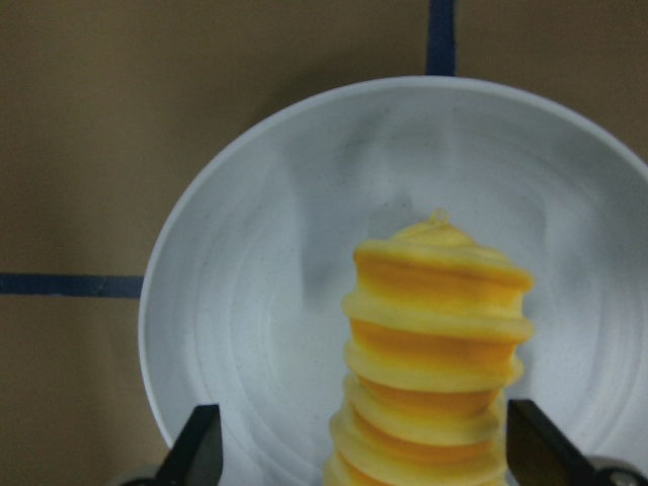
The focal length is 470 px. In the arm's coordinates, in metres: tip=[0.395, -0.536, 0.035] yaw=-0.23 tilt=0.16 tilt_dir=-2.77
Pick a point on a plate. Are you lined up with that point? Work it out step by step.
Plate: pixel (244, 331)
Spot straight below the gripper: (360, 412)
Gap right in the picture ≈ -0.050 m
Gap up in the picture ≈ 0.014 m
Picture right, in the arm's axes = (cos(yaw), sin(yaw)) = (cos(-0.23), sin(-0.23)) = (0.974, -0.228)
Picture up, in the arm's axes = (-sin(yaw), cos(yaw)) = (0.228, 0.974)
Move = gap right × picture right + gap up × picture up = -0.050 × (0.974, -0.228) + 0.014 × (0.228, 0.974) = (-0.046, 0.025) m
Goal = tip + move = (0.395, -0.536) + (-0.046, 0.025) = (0.349, -0.511) m
Distance to move = √((-0.046)² + 0.025²) = 0.052 m
Lined up (within 0.02 m)? 0.052 ≥ 0.02, so no
